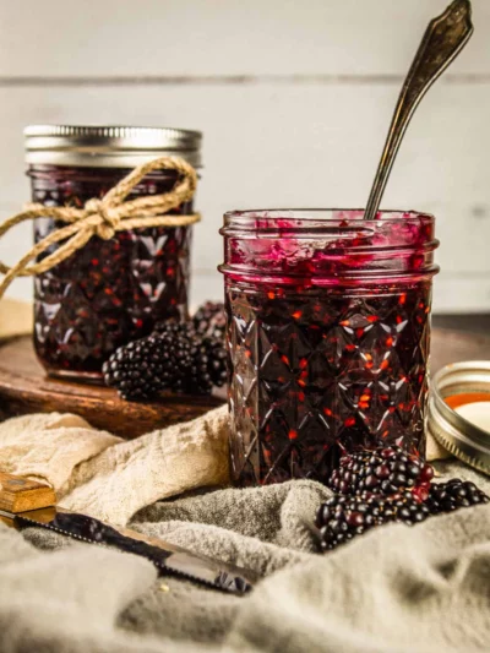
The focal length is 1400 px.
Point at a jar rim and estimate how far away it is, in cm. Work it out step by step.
Location: (322, 215)
Edges: (224, 215), (433, 217)
Size in the image = sqrt((433 - 224)^2 + (217 - 215)^2) = 209 px
Actual size ≈ 7.1 cm
Distance = focal length * actual size / size in the image = 1400 * 7.1 / 209 = 47.6 cm
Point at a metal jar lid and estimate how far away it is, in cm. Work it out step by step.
Location: (108, 145)
Edges: (26, 145), (200, 145)
Size in the image = 200 - 26 = 174 px
Actual size ≈ 6.6 cm
Distance = focal length * actual size / size in the image = 1400 * 6.6 / 174 = 53.1 cm
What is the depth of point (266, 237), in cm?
43.4
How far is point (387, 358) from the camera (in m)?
0.441
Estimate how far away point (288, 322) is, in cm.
43.6
